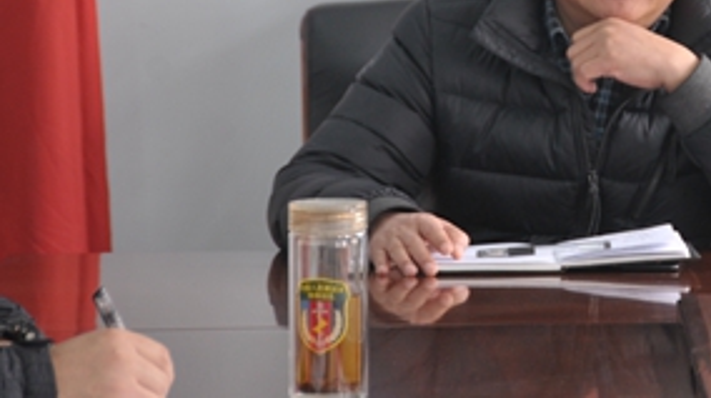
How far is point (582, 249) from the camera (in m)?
6.84
